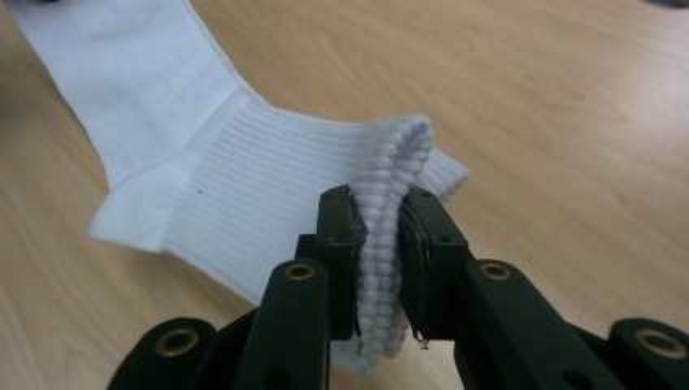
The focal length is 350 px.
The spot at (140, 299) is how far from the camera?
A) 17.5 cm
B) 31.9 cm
A)
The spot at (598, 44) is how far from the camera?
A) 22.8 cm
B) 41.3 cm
A)
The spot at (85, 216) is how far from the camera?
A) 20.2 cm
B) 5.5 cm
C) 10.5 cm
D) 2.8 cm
A)
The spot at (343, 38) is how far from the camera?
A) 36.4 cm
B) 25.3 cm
B)
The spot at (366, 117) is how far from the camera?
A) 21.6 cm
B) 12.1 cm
A)
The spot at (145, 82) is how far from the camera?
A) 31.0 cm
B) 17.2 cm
B)
